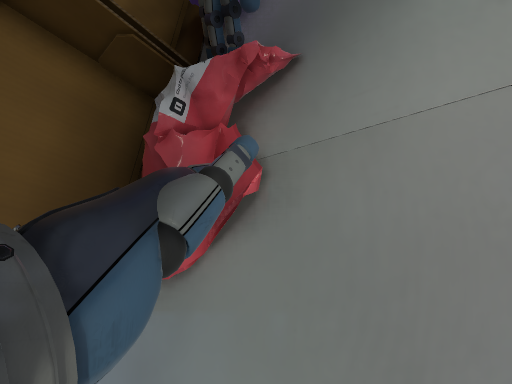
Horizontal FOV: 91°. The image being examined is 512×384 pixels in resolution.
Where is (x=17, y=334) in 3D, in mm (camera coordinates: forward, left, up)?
(37, 35, -21)

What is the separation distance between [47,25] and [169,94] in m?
0.232

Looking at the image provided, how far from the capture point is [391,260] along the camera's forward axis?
0.126m

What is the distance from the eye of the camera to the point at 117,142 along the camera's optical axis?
0.356 metres

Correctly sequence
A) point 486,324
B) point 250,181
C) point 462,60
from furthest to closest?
point 250,181 > point 462,60 > point 486,324

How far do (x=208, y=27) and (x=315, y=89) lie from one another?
117mm

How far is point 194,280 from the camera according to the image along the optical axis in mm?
219

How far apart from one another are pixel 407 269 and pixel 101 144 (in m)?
0.370

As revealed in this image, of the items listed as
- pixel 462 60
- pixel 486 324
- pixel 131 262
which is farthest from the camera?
pixel 462 60

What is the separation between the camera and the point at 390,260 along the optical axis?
12.6 cm

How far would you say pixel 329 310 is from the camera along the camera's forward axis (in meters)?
0.137

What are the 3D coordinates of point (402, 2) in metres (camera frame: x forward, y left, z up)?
(0.172, -0.100, 0.129)

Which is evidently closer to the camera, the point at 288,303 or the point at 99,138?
the point at 288,303

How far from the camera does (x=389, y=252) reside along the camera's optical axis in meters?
0.128

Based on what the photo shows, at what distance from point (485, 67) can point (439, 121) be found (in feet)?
0.106

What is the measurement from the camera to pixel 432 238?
0.118 metres

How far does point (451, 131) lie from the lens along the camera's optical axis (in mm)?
127

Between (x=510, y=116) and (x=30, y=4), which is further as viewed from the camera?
(x=30, y=4)

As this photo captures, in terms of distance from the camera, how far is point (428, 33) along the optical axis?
15.3cm

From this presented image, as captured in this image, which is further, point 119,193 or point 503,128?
point 503,128

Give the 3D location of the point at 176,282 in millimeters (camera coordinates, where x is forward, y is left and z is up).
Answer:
(234, 74, -84)

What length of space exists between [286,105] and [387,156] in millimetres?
101

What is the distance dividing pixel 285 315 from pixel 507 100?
157 millimetres
